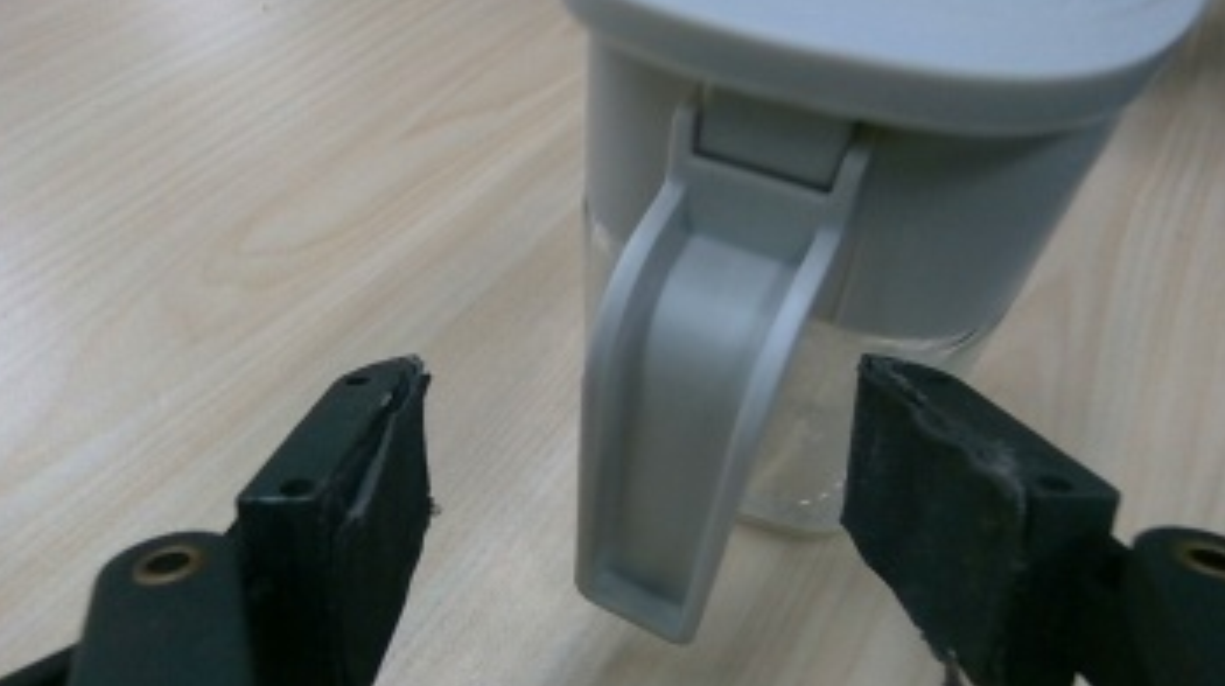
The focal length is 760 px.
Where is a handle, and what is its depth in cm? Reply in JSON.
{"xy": [722, 274], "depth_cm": 9.2}
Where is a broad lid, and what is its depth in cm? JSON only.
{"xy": [995, 33], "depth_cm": 7.5}
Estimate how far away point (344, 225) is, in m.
0.231
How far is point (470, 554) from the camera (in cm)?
16.3
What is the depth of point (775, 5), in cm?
7.8
